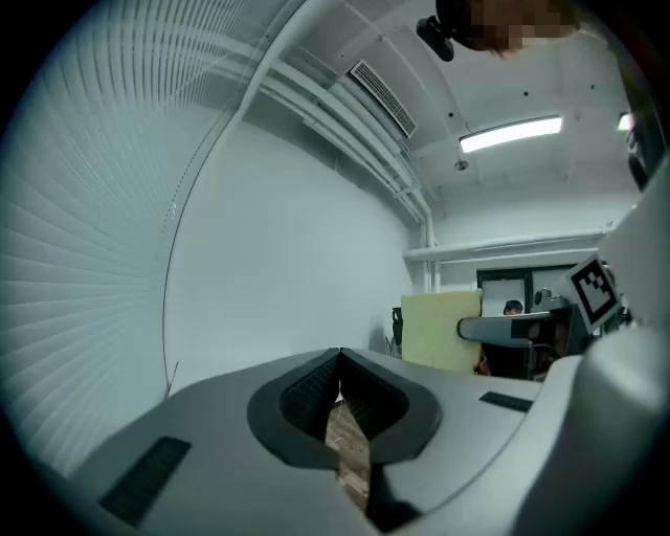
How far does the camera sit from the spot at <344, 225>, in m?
1.781 metres.
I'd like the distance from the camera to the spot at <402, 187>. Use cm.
215.1 centimetres.
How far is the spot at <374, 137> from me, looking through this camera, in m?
1.366 metres.
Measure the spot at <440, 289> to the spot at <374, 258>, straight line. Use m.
1.452 metres.
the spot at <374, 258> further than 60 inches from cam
Yes.
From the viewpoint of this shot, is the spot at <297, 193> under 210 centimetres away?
Yes.
